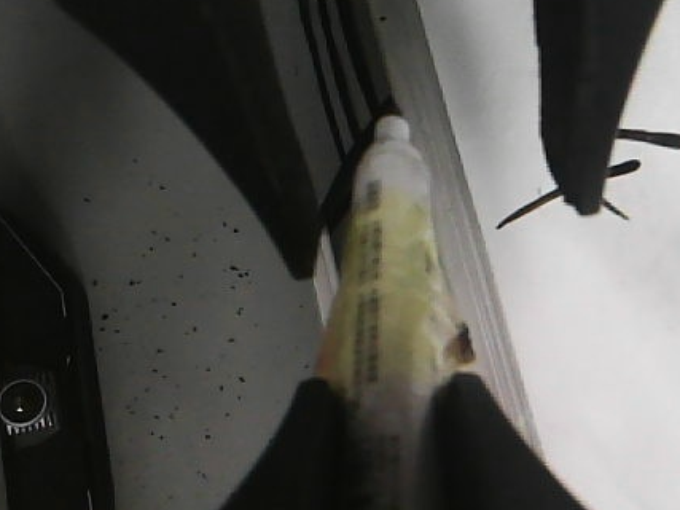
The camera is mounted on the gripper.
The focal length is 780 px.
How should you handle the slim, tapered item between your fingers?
Grip it gently but firmly around its body, keeping it steady so it doesn't twist or slip.
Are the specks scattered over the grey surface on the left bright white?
No, the specks on that grey surface are dark, not bright white.
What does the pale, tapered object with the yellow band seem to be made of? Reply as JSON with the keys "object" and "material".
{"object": "pale tapered object with a yellow band", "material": "plastic"}
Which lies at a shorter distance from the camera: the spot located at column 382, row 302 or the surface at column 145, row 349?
the spot located at column 382, row 302
